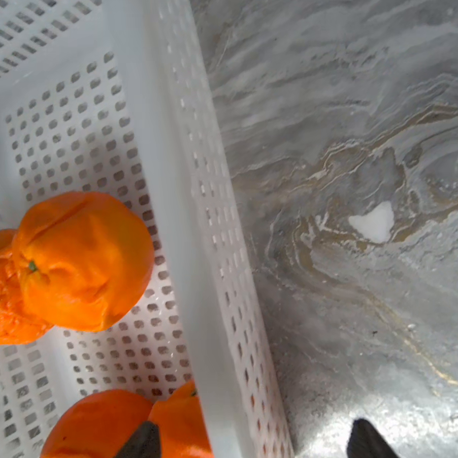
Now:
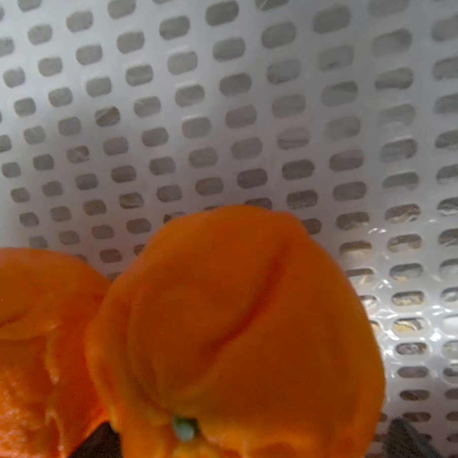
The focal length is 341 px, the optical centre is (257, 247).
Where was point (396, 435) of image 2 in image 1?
on the gripper
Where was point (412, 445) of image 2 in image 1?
on the gripper
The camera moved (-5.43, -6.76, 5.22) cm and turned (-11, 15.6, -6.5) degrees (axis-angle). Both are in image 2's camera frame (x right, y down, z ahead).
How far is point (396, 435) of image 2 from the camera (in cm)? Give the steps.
Same point in image 1: it moves with the camera, so can't triangulate
Depth by eye ≈ 9.0 cm
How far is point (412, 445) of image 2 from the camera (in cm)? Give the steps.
Same point in image 1: it moves with the camera, so can't triangulate
Depth by eye ≈ 8.2 cm
